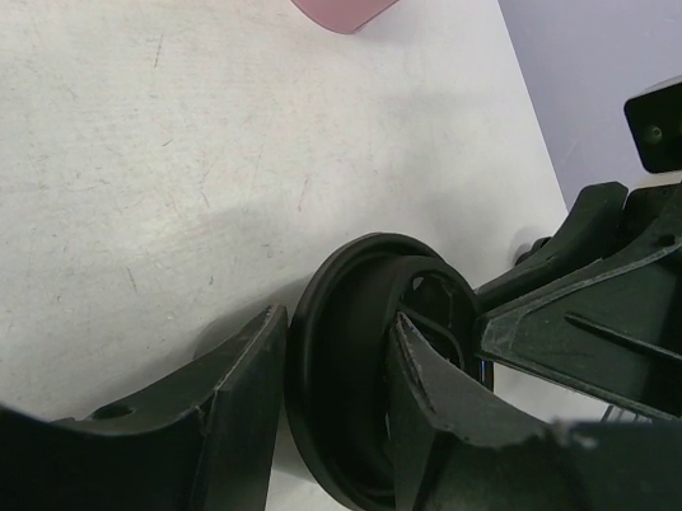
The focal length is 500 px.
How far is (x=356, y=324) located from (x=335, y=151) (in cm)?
17.5

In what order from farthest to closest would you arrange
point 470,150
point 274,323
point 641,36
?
point 641,36
point 470,150
point 274,323

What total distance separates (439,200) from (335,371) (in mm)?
243

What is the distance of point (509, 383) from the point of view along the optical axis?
0.375m

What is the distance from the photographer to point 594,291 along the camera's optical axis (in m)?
0.175

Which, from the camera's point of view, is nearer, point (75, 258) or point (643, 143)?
point (75, 258)

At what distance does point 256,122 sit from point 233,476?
0.205 meters

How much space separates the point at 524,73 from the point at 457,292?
1.802 ft

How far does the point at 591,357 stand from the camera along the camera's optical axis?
174mm

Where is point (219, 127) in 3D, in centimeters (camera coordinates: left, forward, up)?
(5.9, 24.3, 6.2)

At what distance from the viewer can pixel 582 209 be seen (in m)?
0.234

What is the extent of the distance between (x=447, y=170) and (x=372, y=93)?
0.280ft

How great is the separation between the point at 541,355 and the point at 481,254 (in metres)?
0.224

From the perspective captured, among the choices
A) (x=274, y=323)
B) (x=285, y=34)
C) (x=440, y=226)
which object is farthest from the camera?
(x=440, y=226)

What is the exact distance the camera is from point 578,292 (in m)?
0.174

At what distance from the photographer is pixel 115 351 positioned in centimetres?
19.0

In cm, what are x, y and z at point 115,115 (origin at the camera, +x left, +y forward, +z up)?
(9.4, 20.9, 5.8)

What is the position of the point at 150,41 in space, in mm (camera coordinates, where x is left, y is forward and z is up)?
(86, 227, 97)

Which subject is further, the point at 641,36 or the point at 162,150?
the point at 641,36

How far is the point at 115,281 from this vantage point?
195mm

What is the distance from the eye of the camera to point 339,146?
0.299m

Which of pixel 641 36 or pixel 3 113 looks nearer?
pixel 3 113

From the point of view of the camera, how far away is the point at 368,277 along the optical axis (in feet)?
0.497
